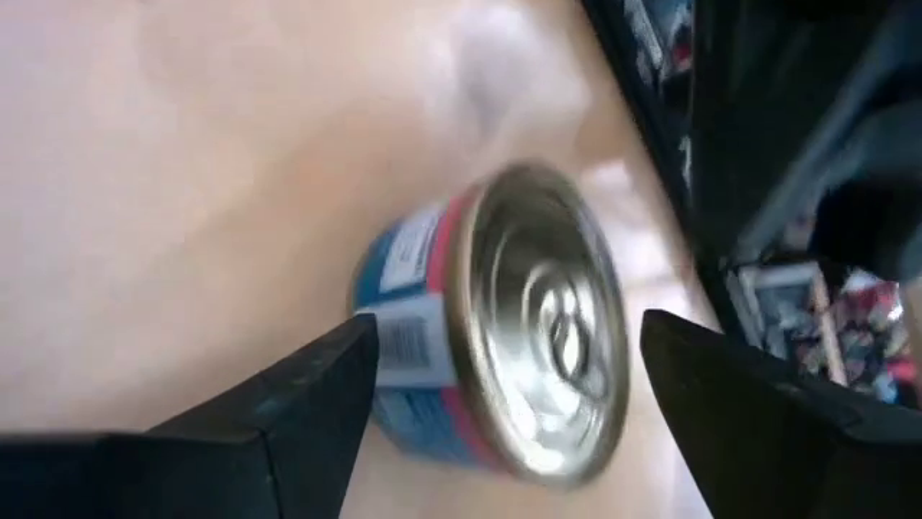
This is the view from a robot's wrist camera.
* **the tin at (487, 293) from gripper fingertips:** 1.1 centimetres
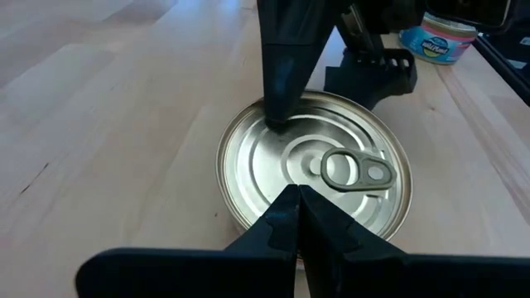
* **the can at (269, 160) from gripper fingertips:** 2.2 centimetres
